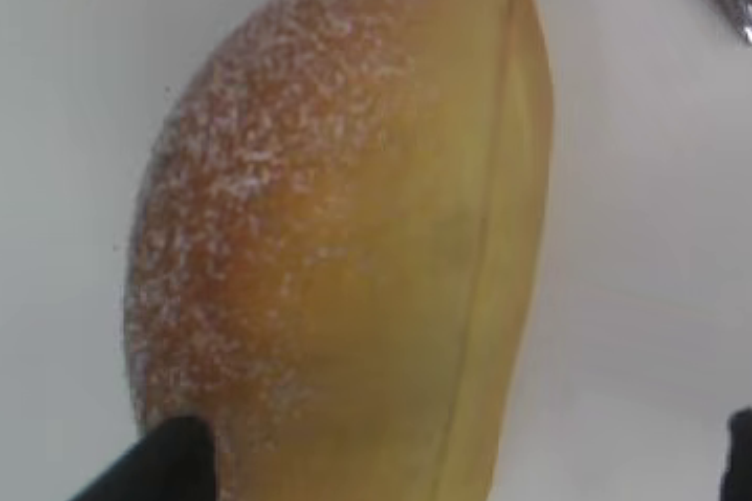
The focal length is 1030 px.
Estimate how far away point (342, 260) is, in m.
0.139
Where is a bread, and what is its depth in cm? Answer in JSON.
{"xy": [344, 198], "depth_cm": 13.8}
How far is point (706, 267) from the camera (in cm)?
19.4
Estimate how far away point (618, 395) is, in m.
0.203
